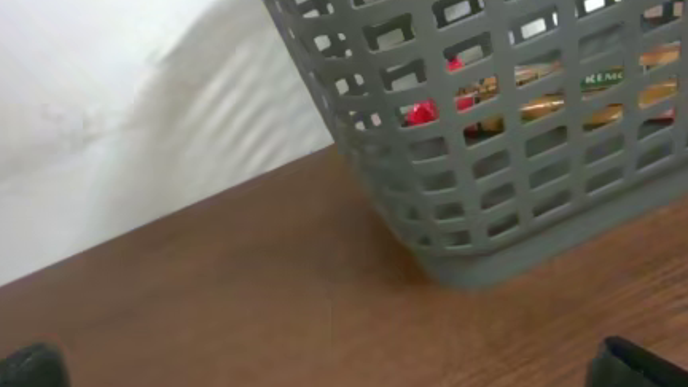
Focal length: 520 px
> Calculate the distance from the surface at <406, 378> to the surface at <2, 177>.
Best guess: 500 mm.
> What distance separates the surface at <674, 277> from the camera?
Roughly 304 mm.
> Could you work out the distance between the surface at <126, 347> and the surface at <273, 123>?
Just about 290 mm.
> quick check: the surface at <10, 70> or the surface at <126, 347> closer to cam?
The nearer one is the surface at <126, 347>.
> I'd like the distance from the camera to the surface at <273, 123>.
Estimated at 602 mm.
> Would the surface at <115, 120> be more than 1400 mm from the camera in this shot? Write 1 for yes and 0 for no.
0
